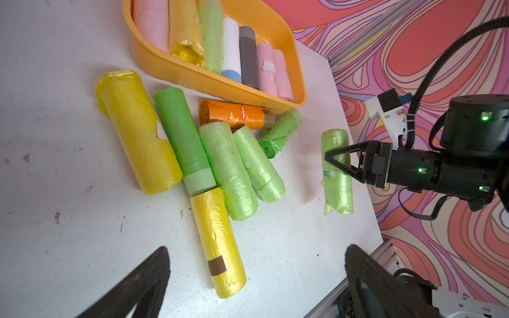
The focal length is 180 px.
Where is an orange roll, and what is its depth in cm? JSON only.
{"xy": [239, 115], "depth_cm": 31.6}
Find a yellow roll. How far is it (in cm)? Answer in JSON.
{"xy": [126, 106], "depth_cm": 20.7}
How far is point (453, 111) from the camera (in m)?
0.234
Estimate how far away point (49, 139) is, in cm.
19.1
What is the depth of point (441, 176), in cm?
25.0
